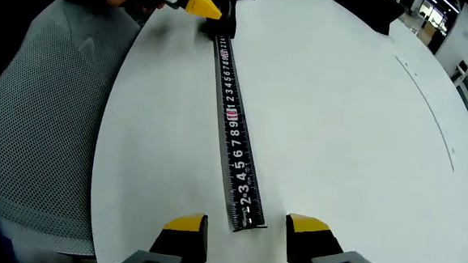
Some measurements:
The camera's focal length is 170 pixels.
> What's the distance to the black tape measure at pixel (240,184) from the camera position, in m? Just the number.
0.132
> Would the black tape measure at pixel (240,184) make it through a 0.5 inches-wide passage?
Nope
